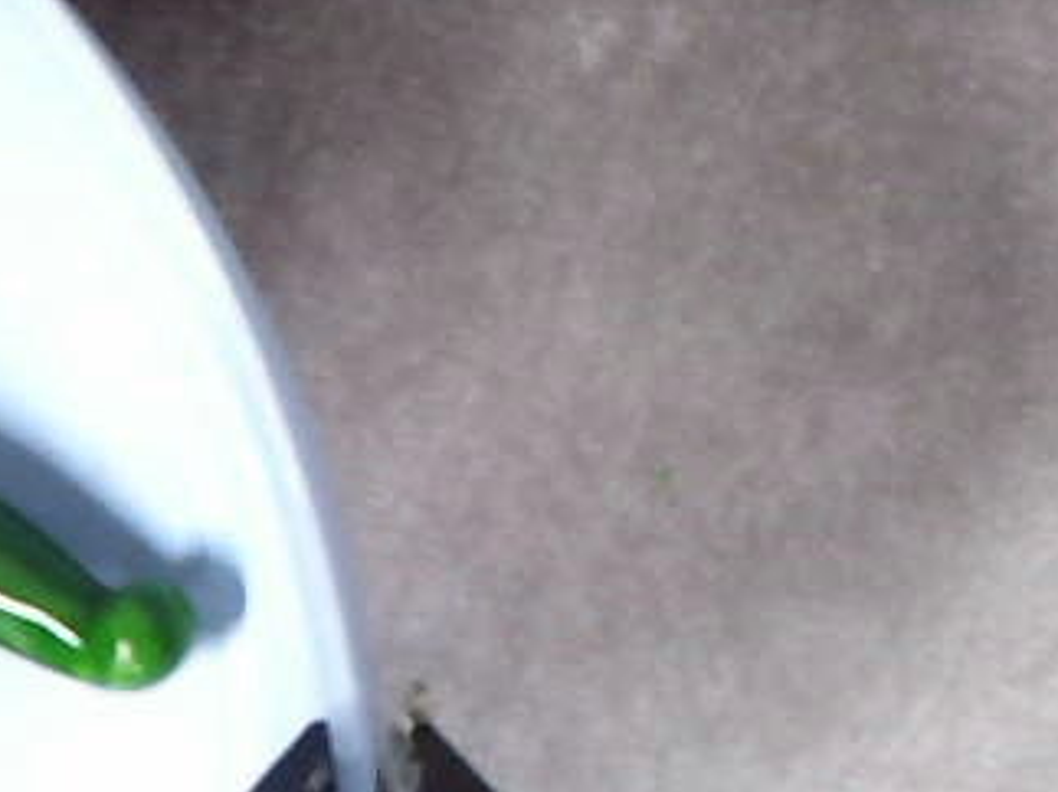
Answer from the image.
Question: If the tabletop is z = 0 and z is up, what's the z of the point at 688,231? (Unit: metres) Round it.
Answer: 0.00 metres

